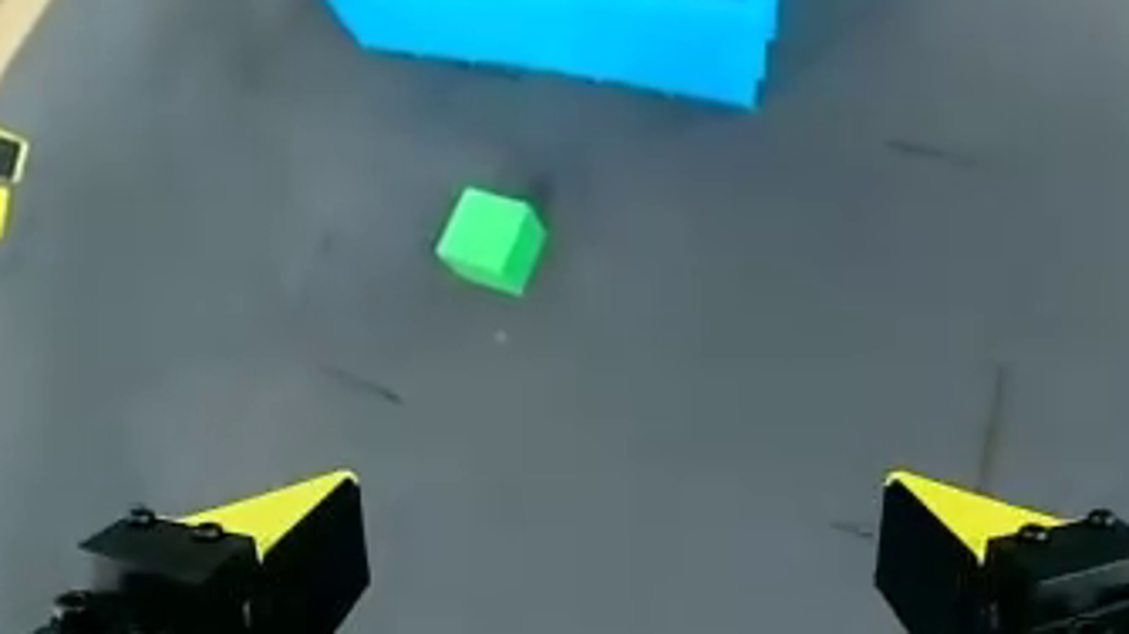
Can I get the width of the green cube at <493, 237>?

1.6in

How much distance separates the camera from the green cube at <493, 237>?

10.9in

